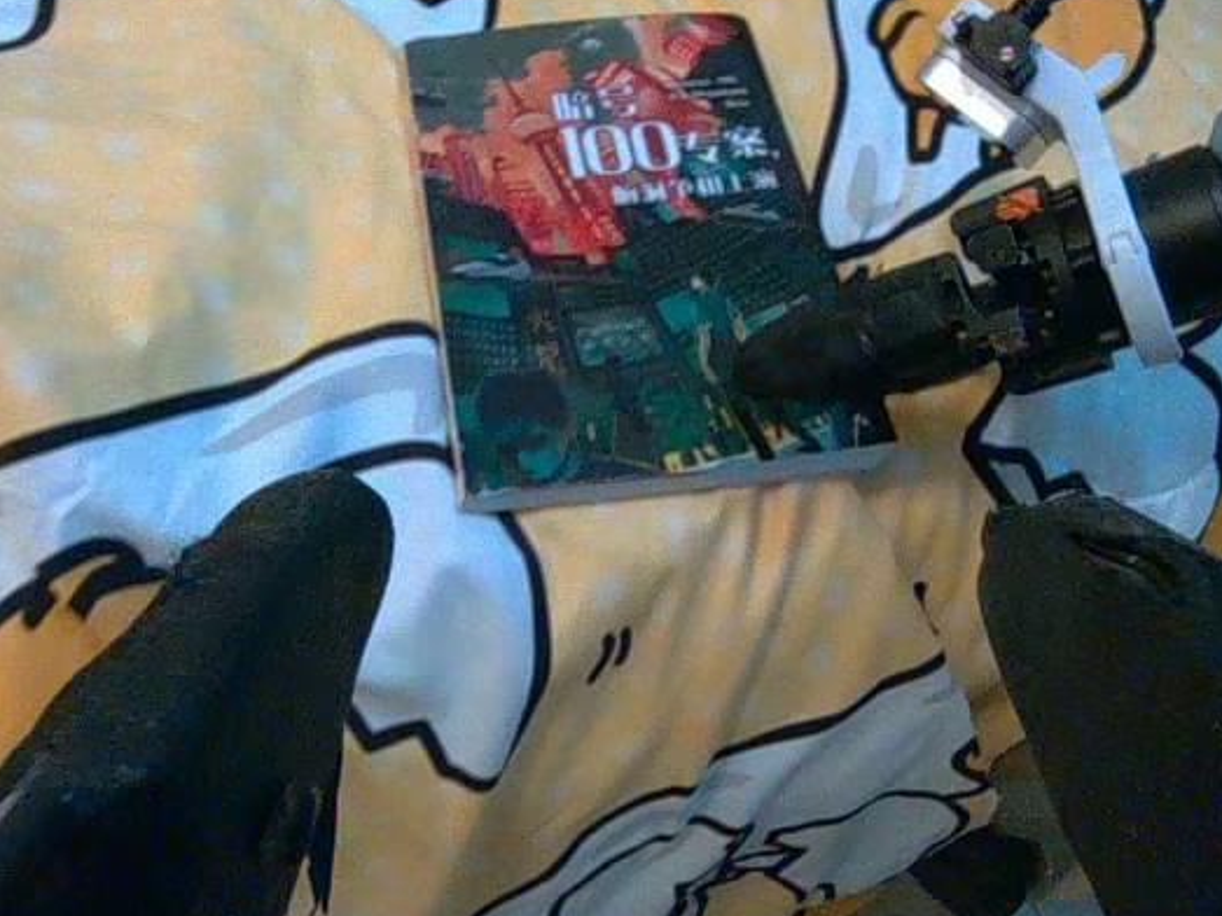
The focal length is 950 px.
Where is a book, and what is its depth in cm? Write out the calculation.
Position in the image: (625, 230)
Edges: (435, 279), (816, 233)
Size in the image = sqrt((816 - 435)**2 + (279 - 233)**2) = 384 px
Real size ~ 13.7 cm
Depth = focal length * real size / size in the image = 950 * 13.7 / 384 = 33.9 cm
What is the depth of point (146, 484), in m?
0.260
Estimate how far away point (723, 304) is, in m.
0.324
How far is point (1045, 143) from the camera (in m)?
0.264
